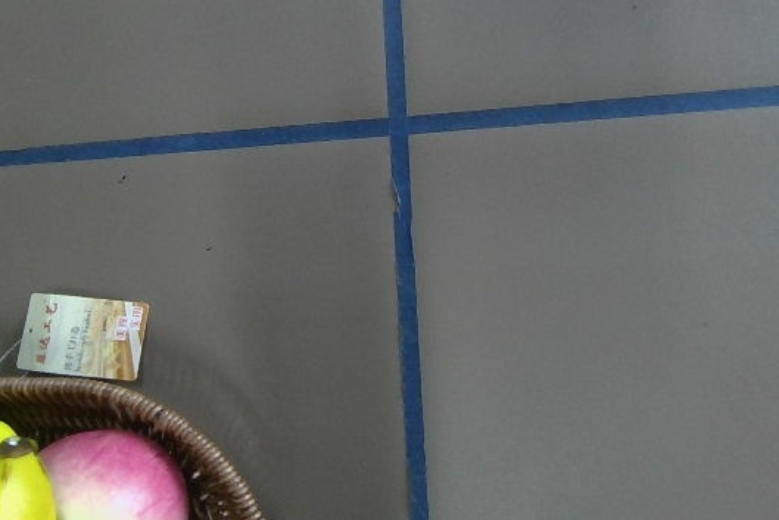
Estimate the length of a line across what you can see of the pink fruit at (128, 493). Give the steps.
Actual size ~ 6.1 cm
Endpoints: (53, 493), (187, 493)
Size in the image = 187 - 53 = 134 px
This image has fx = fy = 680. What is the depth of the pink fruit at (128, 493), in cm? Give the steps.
Distance = focal length * actual size / size in the image = 680 * 6.1 / 134 = 31.0 cm
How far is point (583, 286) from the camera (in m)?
0.350
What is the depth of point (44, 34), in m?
0.397
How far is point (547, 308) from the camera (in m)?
0.352
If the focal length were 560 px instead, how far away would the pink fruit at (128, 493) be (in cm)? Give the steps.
Distance = focal length * actual size / size in the image = 560 * 6.1 / 134 = 25.5 cm
